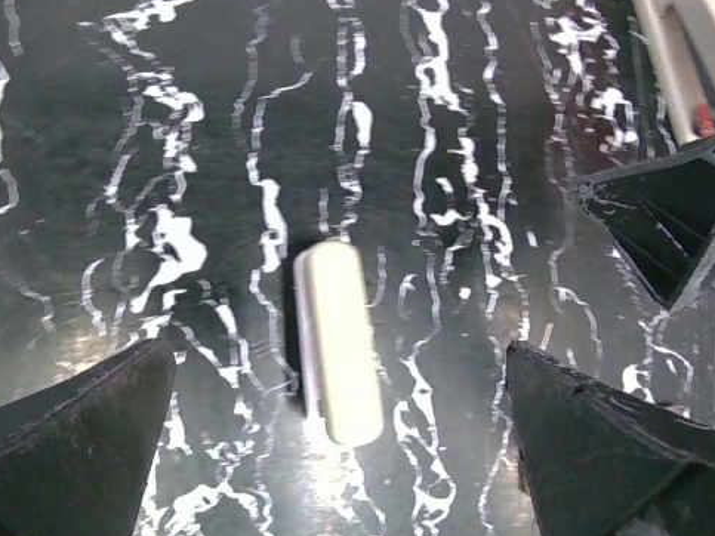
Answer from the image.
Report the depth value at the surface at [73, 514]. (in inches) The surface at [73, 514] sits about 3.7 inches away.
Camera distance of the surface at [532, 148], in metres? 0.380 metres or so.
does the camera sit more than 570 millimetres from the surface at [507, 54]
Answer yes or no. No
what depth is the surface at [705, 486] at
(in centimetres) I'd estimate 6.8 centimetres.
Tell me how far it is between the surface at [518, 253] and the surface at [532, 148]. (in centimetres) They're about 7.0 centimetres apart.
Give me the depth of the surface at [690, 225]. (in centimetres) Roughly 23.3 centimetres.
